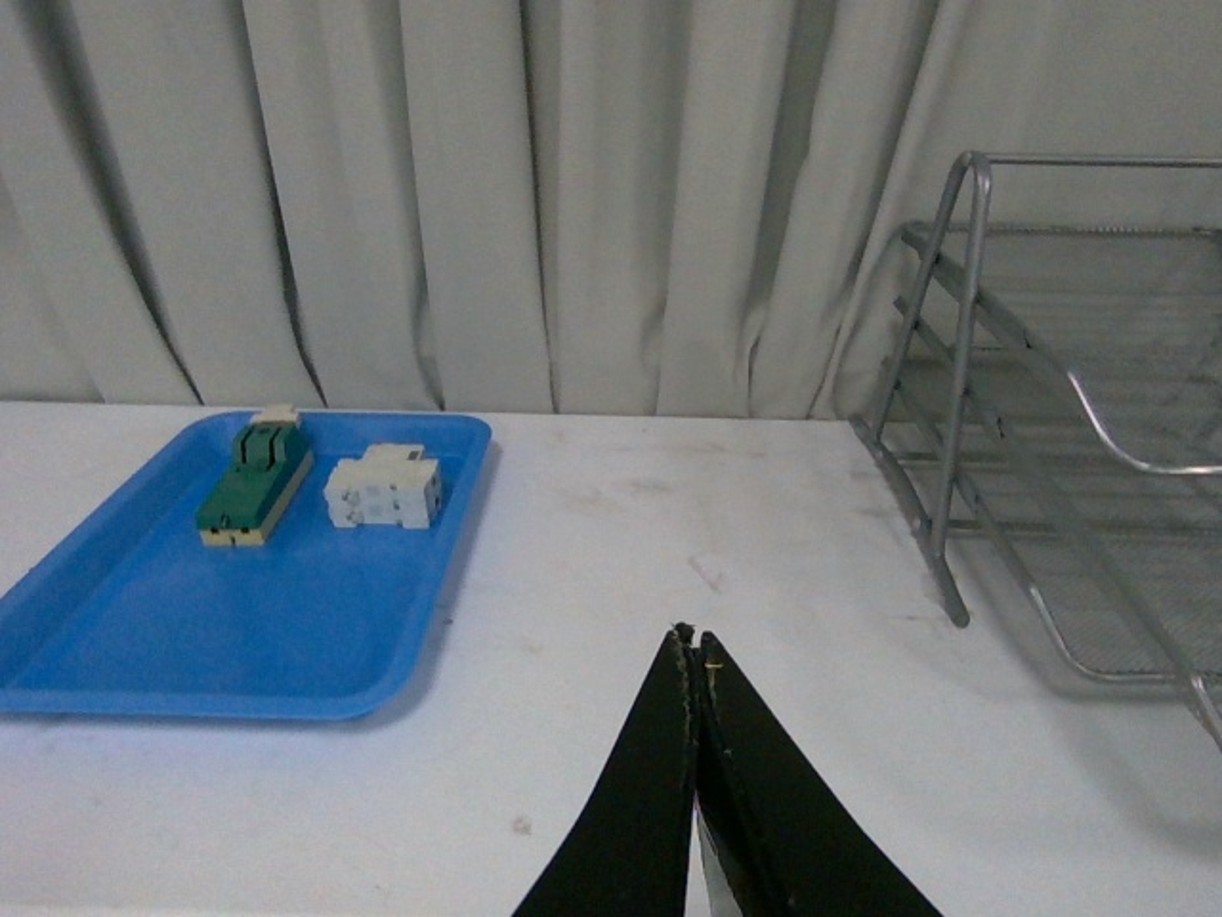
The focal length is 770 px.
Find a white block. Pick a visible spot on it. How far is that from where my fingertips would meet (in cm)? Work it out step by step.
Where the fingertips would meet: pixel (677, 630), depth ≈ 10.2 cm
White block: pixel (386, 490), depth ≈ 54.4 cm
Ahead = object depth - fingertip depth = 54.4 - 10.2 = 44.2 cm
Right of the fingertips ≈ -16.9 cm
Down from the fingertips ≈ -0.7 cm
Distance = √(ahead² + right² + down²) = √(44.2² + (-16.9)² + (-0.7)²) = 47.3 cm
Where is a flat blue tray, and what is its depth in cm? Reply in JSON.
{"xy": [134, 652], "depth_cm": 45.7}
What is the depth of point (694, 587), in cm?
51.4
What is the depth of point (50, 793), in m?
0.378
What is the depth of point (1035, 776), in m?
0.396
